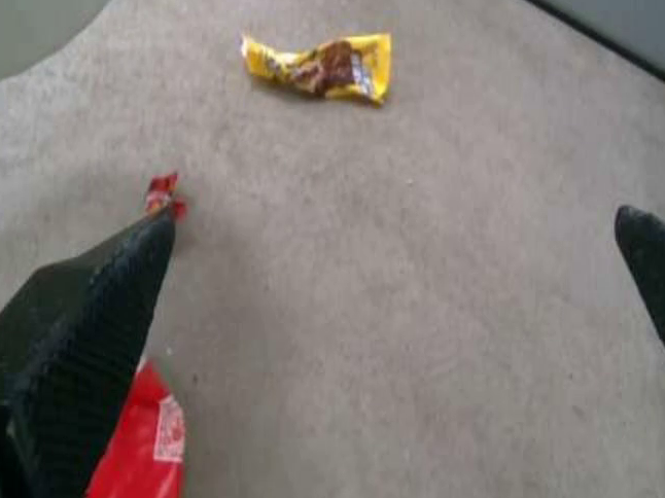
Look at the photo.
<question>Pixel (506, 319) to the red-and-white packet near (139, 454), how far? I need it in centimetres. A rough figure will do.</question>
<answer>Roughly 36 centimetres.</answer>
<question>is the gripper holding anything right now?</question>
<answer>it doesn't look like it's holding anything, though the left finger overlaps some red packaging in the view so i can't tell if it's touching it.</answer>
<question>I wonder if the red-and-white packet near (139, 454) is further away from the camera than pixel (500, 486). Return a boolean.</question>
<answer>False</answer>
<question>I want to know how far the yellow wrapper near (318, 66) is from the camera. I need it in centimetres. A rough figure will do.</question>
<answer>Roughly 64 centimetres.</answer>
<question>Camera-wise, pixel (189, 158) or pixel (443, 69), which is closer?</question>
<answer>Pixel (189, 158).</answer>
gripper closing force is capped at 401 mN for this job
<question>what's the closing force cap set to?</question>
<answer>it's capped at 401 mN.</answer>
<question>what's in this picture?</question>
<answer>a couple of dark gripper fingers over a plain greyish surface with a yellow and brown wrapper, a small crumpled red wrapper and a bigger red packet partly in view.</answer>
